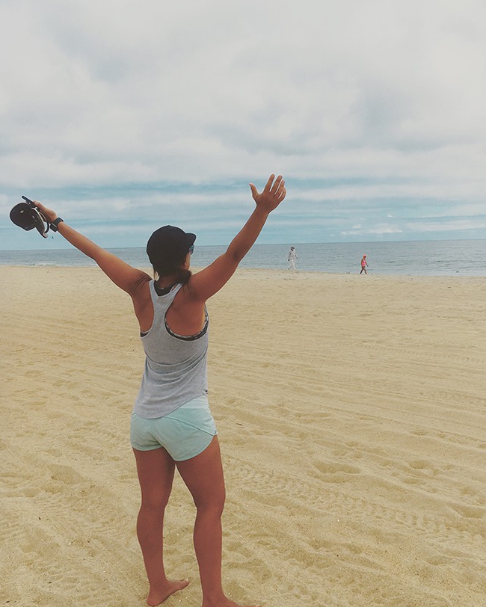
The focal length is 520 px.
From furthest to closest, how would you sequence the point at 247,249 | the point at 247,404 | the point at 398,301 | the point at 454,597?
the point at 398,301 → the point at 247,404 → the point at 454,597 → the point at 247,249

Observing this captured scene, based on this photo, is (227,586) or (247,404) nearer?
(227,586)

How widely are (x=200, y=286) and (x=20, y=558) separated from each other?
8.08 feet

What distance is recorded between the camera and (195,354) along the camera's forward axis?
2692 millimetres

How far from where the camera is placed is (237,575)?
3384mm

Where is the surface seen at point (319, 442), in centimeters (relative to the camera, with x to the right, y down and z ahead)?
(78, 141, 528)

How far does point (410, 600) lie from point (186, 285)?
227 centimetres

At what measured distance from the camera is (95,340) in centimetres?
1057

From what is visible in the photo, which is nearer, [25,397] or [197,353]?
[197,353]

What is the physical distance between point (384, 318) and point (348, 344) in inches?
111

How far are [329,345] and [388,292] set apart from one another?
900cm

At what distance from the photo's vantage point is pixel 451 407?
616 centimetres

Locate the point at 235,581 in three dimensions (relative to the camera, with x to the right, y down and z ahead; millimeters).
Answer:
(-47, 1741, 3330)

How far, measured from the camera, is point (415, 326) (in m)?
10.9

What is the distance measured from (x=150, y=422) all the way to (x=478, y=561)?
2.37 meters

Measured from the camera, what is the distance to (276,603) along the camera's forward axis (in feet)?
10.2

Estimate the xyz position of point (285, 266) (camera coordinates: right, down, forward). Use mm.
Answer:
(4772, -4173, 57913)

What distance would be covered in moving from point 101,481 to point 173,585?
160 centimetres

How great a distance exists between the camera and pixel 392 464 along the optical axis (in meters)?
4.77

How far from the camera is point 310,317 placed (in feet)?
41.4

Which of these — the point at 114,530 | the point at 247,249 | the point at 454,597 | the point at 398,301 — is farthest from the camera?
the point at 398,301

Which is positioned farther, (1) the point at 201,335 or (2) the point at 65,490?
(2) the point at 65,490

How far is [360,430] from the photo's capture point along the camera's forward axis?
5.54 m
